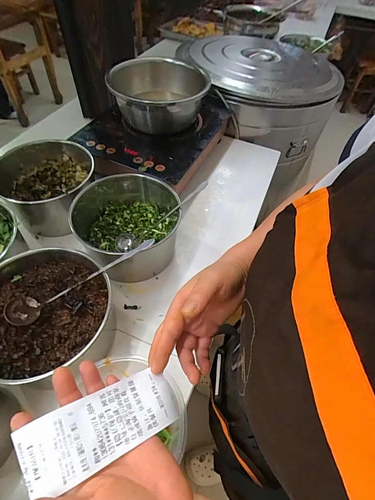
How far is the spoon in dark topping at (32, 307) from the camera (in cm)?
44.6
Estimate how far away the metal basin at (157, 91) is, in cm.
76.1
